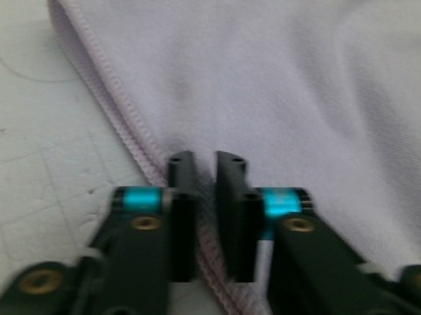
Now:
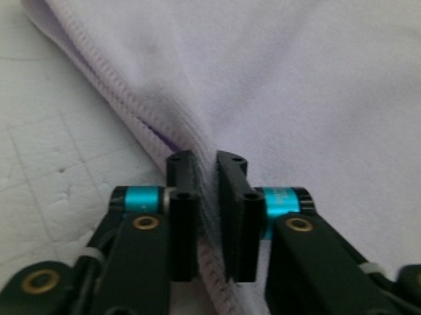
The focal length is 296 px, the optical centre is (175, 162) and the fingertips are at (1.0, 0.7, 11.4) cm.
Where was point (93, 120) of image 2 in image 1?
[120, 140]
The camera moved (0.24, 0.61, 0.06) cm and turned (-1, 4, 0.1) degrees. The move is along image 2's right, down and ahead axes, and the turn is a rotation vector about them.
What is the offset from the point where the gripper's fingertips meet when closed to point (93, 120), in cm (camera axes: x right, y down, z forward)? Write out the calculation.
In image 1: (120, 140)
Lens distortion: small
Corrected for the turn = (120, 140) rotated by (1, -4, -0.1) degrees = (98, 135)
Parallax in y = 135 - 120 = 15 px
Pixels from centre = 135 - 162 = -27 px
Depth = (focal length · move down - pixels from centre · move ahead) / parallax = (296 · 0.61 - (-27) · 0.06) / 15 = (180.56 - (-1.62)) / 15 = 182.18 / 15 = 12.1 cm
Right of the camera = (x - centre x) · depth / focal length = (93 - 175) · 12.1 / 296 = -3.4 cm
Down from the camera = (y - centre y) · depth / focal length = (120 - 162) · 12.1 / 296 = -1.7 cm
Offset = (right, down, depth) - fingertips = (-3.4, -1.7, 12.1) - (1.0, 0.7, 11.4) = (-4.4, -2.4, 0.7) cm
Would the fingertips close on that exact spot? no
